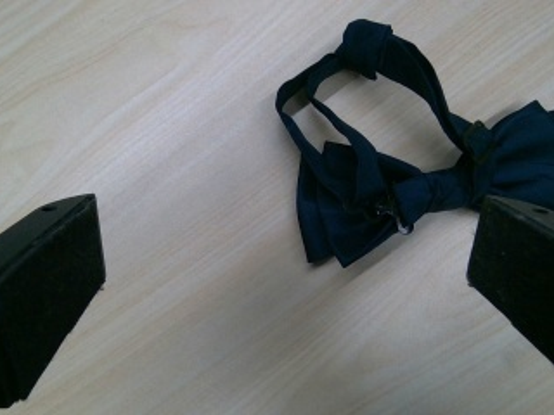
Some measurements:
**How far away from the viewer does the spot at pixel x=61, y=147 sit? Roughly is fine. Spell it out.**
Seven inches.

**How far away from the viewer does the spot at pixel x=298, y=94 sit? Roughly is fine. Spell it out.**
Seven inches.

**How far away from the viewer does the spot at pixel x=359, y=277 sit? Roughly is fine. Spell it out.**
Six inches.

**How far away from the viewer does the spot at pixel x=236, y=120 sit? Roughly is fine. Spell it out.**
Seven inches.

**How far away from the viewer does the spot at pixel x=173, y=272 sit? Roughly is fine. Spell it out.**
Seven inches.

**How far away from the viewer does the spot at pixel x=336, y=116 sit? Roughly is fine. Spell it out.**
Six inches.

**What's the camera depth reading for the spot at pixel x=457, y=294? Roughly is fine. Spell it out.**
Six inches.

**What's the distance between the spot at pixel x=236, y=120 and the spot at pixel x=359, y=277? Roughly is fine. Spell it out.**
Four inches.

